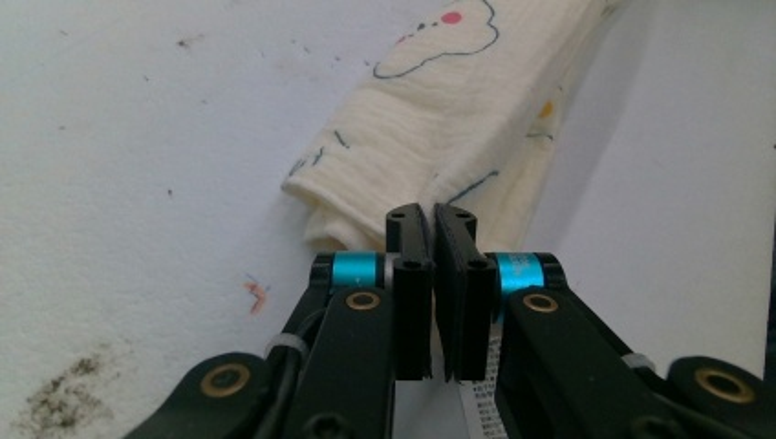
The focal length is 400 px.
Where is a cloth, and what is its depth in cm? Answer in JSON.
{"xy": [438, 136], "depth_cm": 13.4}
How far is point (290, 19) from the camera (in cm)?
20.5
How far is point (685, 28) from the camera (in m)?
0.22
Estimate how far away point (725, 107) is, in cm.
18.9
